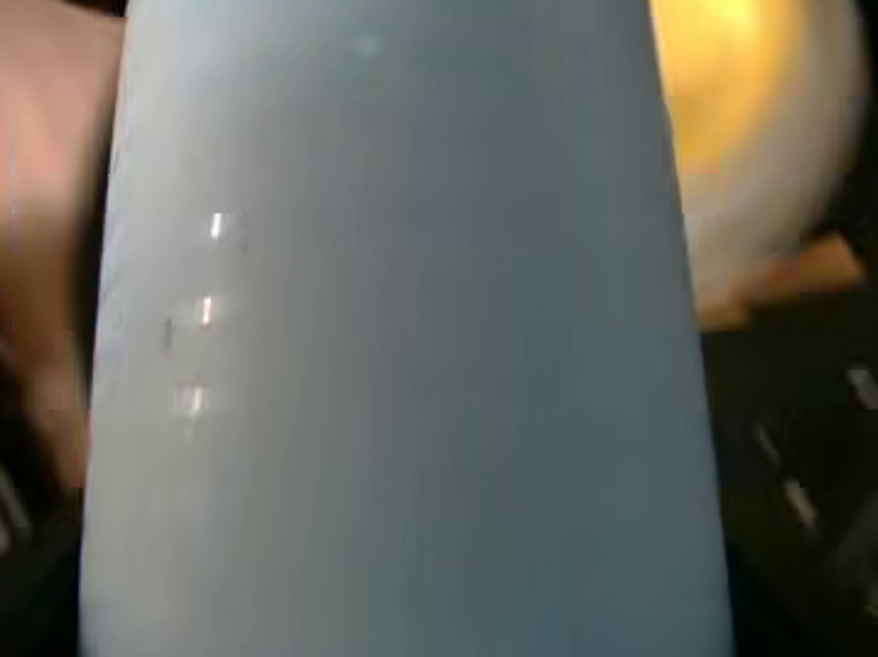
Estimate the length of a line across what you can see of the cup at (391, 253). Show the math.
Actual span ≈ 5.9 cm
Edges: (106, 253), (685, 253)
Span in pixels = 685 - 106 = 579 px
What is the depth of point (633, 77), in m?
0.087
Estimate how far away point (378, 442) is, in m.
0.061
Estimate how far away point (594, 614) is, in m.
0.061
